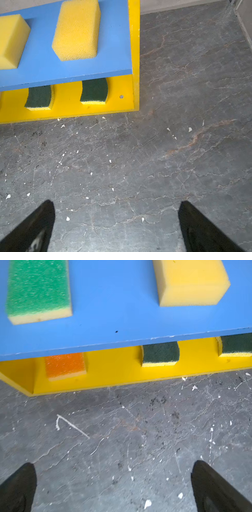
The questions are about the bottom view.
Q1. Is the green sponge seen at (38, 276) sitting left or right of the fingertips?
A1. left

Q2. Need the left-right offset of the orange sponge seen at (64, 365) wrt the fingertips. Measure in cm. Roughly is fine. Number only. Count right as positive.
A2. -8

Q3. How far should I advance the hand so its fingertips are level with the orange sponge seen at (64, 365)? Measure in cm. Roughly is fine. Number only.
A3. 22

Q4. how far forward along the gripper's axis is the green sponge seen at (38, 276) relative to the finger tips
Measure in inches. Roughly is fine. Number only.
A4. 7

